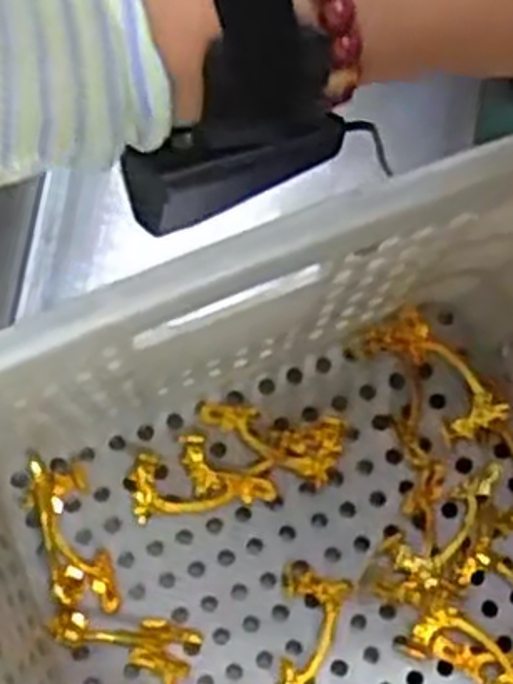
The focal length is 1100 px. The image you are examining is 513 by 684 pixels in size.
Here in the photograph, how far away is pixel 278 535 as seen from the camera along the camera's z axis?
2.225 ft

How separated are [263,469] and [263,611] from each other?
3.39 inches

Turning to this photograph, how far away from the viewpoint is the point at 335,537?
0.680 meters

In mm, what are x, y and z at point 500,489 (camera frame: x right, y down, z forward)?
(148, 90, 682)

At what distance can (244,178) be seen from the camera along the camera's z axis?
1.155 feet

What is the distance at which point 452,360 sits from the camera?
682 mm

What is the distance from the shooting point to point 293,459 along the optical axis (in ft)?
2.198

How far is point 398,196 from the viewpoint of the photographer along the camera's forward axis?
0.441 m

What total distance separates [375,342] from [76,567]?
0.756 feet

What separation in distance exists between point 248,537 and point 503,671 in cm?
16.9

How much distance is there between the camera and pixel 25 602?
62.9 cm

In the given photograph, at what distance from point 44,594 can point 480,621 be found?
10.39 inches

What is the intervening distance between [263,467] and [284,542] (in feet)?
0.160

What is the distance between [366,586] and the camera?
2.209ft

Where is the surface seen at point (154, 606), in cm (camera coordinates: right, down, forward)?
(-6.2, 16.0, 66.5)

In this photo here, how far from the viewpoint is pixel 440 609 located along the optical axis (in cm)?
67.0

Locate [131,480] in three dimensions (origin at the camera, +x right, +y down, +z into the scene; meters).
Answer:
(-0.077, 0.085, 0.669)
